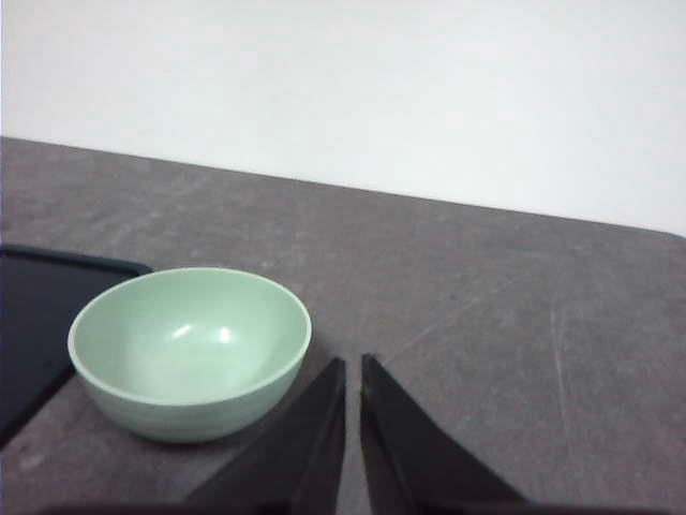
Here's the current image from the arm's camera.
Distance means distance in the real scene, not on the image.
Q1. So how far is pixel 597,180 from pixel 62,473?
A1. Around 707 mm, point to point.

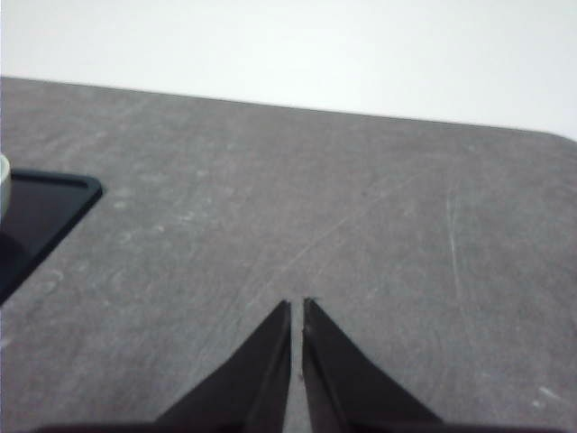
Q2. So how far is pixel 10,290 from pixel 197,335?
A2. Around 139 mm, point to point.

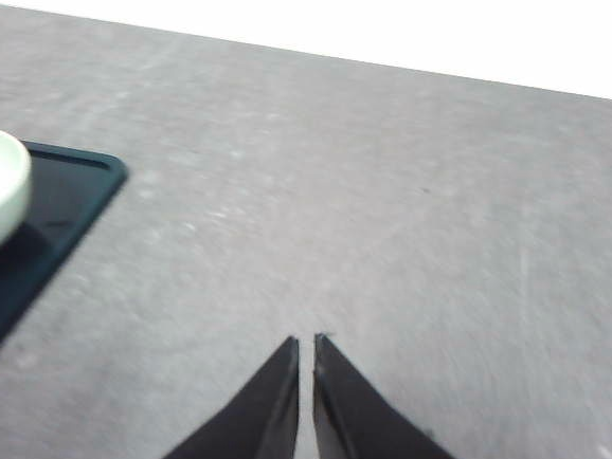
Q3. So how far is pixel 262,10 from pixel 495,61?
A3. Around 324 mm, point to point.

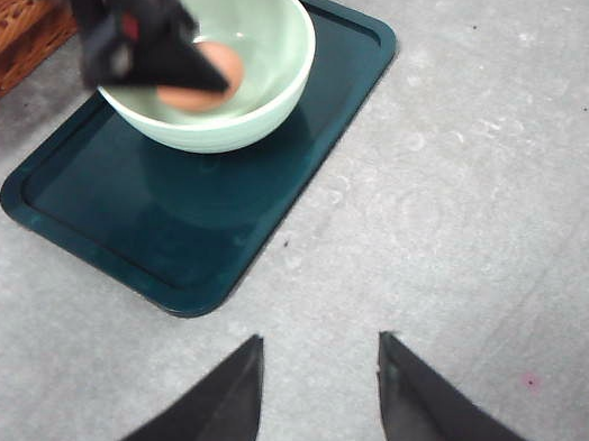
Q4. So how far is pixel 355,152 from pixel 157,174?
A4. Around 132 mm, point to point.

